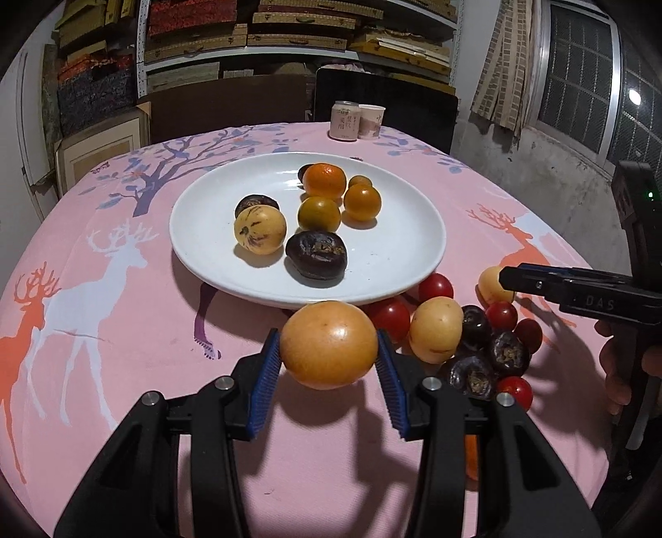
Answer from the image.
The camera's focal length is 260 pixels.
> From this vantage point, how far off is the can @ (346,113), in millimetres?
468 mm.
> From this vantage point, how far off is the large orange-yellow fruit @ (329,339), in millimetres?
101 mm.
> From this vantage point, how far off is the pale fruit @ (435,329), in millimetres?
135 mm.
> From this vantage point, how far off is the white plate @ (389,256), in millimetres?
219 mm.
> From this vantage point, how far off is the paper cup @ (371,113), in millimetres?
493 mm.
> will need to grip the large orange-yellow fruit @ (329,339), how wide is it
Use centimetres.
My estimate is 4.3 cm.
